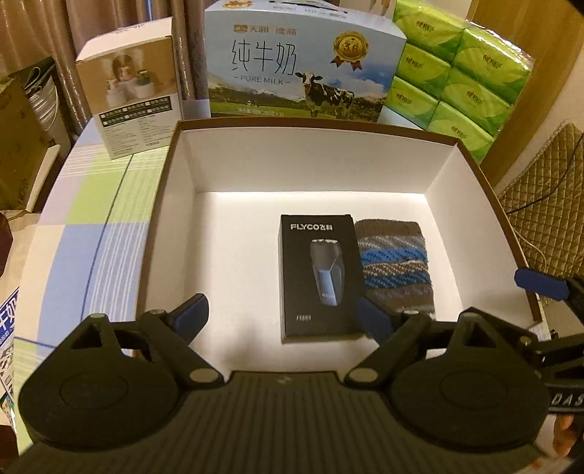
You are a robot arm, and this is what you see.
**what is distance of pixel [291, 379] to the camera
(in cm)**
I'd estimate 5.9 centimeters.

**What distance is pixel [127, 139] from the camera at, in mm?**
Close to 346 millimeters.

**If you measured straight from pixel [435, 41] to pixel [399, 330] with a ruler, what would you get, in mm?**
491 millimeters

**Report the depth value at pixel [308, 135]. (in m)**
Approximately 0.278 meters.

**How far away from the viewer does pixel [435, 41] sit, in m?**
It's 0.328 meters away.

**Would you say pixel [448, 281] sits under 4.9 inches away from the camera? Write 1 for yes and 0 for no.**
0

